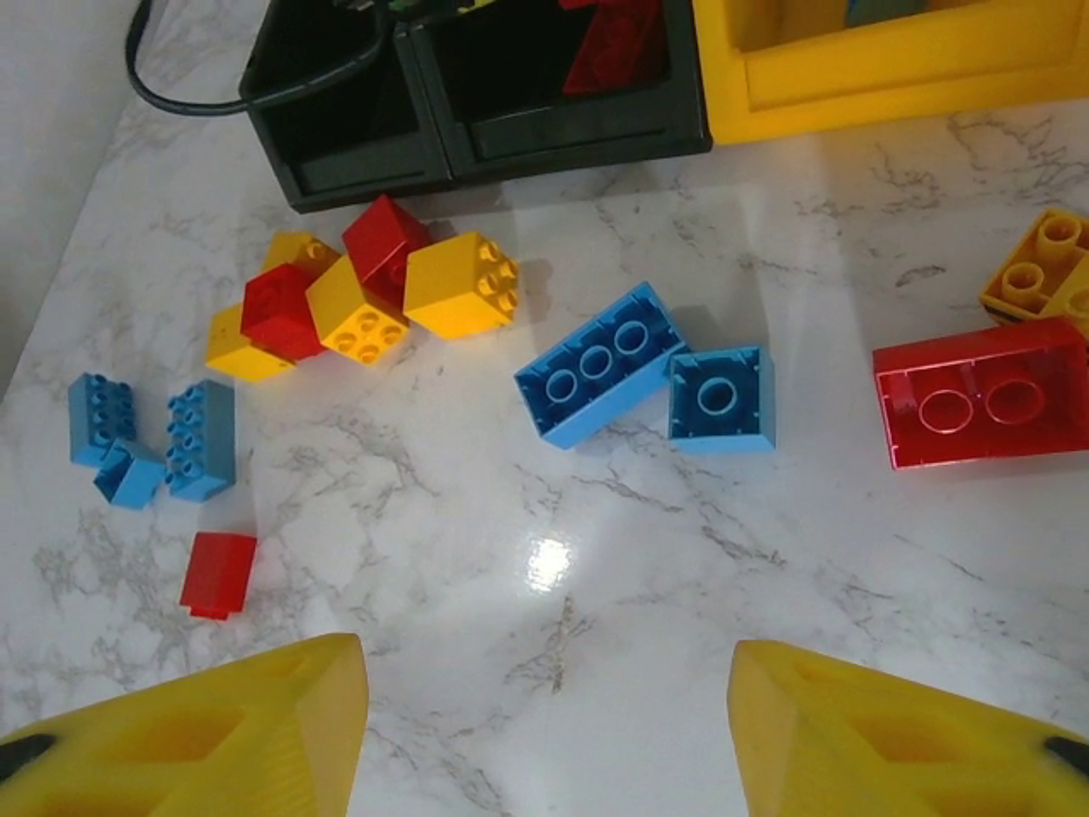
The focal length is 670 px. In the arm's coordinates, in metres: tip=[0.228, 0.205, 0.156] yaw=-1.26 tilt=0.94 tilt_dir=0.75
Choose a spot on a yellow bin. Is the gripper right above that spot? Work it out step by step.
Yellow bin: at (788, 68)
Going straight down, the gripper lands at: (782, 683)
Error right in the image ≈ 0.038 m
Error up in the image ≈ 0.188 m
Image right, in the arm's axes = (cos(yaw), sin(yaw)) = (cos(-1.26), sin(-1.26)) = (0.306, -0.952)
Image up, in the arm's axes = (-sin(yaw), cos(yaw)) = (0.952, 0.306)
Move = error right × image right + error up × image up = 0.038 × (0.306, -0.952) + 0.188 × (0.952, 0.306) = (0.191, 0.021) m
New position = tip + move = (0.228, 0.205) + (0.191, 0.021) = (0.419, 0.226) m
Distance to move = √(0.191² + 0.021²) = 0.192 m
Lined up (within 0.02 m)? 0.192 ≥ 0.02, so no
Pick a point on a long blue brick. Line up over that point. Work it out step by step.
Long blue brick: at (201, 412)
Going straight down, the gripper lands at: (782, 683)
Error right in the image ≈ -0.294 m
Error up in the image ≈ 0.143 m
Image right, in the arm's axes = (cos(yaw), sin(yaw)) = (cos(-1.26), sin(-1.26)) = (0.306, -0.952)
Image up, in the arm's axes = (-sin(yaw), cos(yaw)) = (0.952, 0.306)
Move = error right × image right + error up × image up = -0.294 × (0.306, -0.952) + 0.143 × (0.952, 0.306) = (0.046, 0.324) m
New position = tip + move = (0.228, 0.205) + (0.046, 0.324) = (0.274, 0.529) m
Distance to move = √(0.046² + 0.324²) = 0.327 m
Lined up before moving (within 0.02 m)? 0.327 ≥ 0.02, so no
